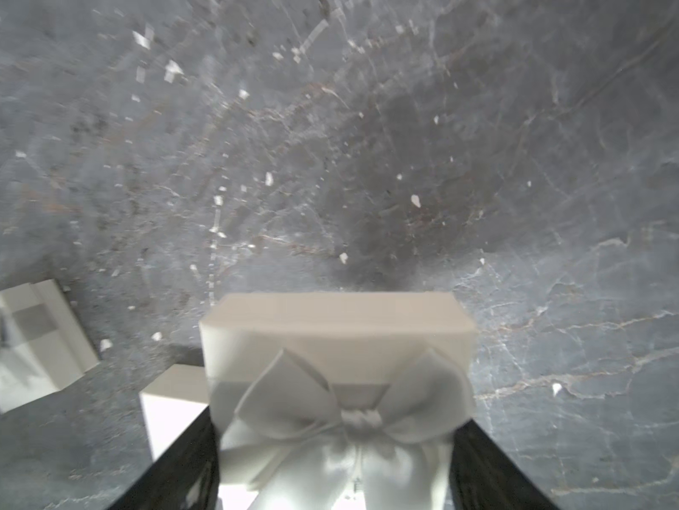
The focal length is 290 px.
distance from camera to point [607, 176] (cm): 13.8
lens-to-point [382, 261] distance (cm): 16.9
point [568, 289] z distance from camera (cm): 15.1
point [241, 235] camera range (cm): 18.4
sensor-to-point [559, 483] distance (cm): 17.6
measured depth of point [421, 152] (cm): 15.2
